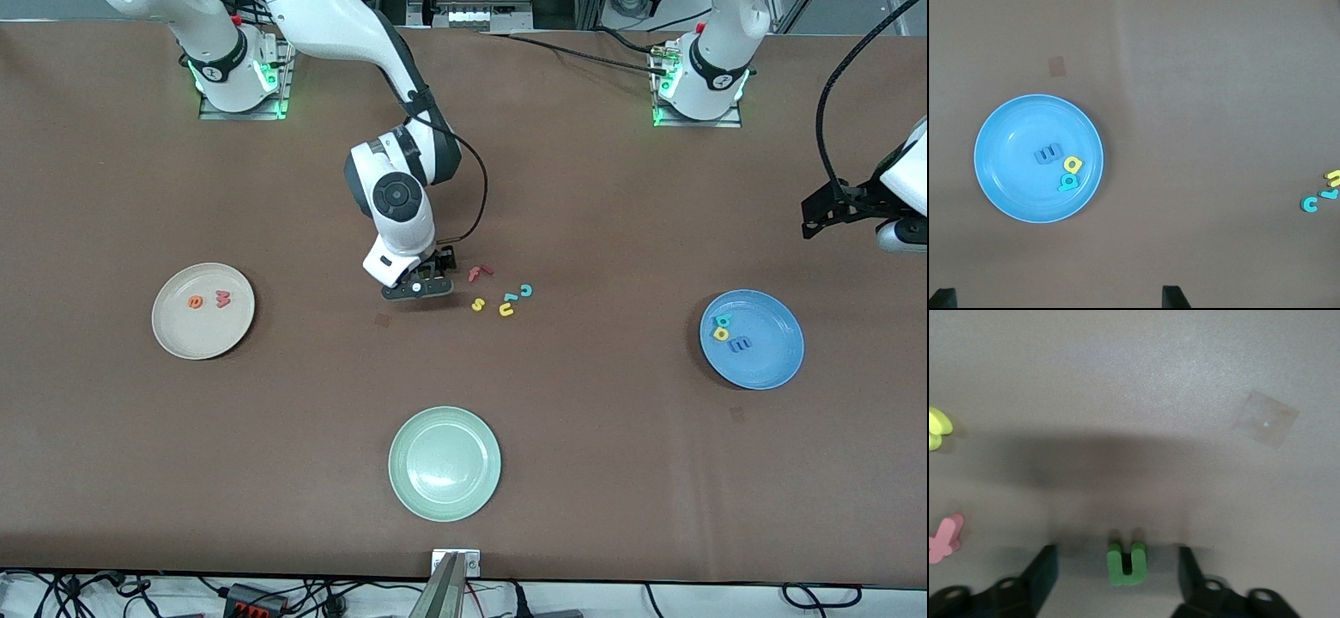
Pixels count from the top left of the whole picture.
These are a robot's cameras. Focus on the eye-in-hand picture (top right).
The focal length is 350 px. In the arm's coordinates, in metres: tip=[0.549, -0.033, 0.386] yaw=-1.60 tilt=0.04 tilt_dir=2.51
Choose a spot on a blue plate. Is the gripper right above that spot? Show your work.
Blue plate: at (1009, 185)
Spot straight below the gripper: (1082, 171)
Gap right in the image ~ -0.117 m
Gap up in the image ~ -0.020 m
Image right, in the arm's axes = (cos(yaw), sin(yaw)) = (cos(-1.60), sin(-1.60)) = (-0.029, -1.000)
Image up, in the arm's axes = (-sin(yaw), cos(yaw)) = (1.000, -0.029)
Move = gap right * image right + gap up * image up = -0.117 * (-0.029, -1.000) + (-0.020) * (1.000, -0.029) = (-0.017, 0.118) m
Target = tip + move = (0.549, -0.033) + (-0.017, 0.118) = (0.532, 0.085) m
Distance to move = sqrt((-0.017)**2 + 0.118**2) = 0.119 m
Lined up (within 0.02 m)? 0.119 >= 0.02, so no
